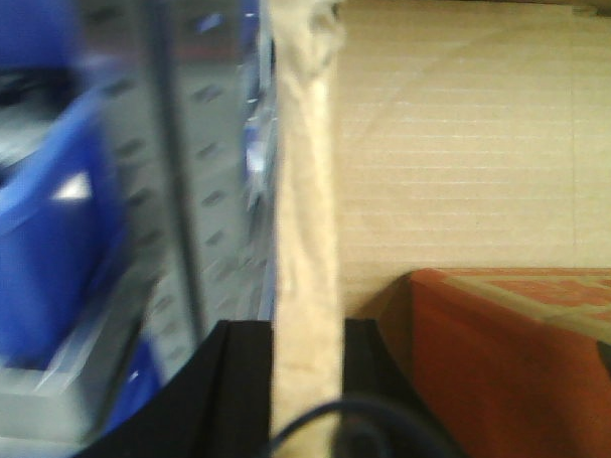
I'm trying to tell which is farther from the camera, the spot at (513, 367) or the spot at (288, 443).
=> The spot at (513, 367).
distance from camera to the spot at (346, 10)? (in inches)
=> 10.2 inches.
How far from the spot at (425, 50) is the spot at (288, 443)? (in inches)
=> 9.1 inches.
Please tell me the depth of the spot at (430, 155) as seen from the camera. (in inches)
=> 10.3 inches.
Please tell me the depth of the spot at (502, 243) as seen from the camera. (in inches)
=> 10.6 inches.
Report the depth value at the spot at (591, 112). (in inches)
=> 10.7 inches.
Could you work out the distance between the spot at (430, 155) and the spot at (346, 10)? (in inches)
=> 3.4 inches.
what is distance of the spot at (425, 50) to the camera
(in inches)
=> 10.1 inches.
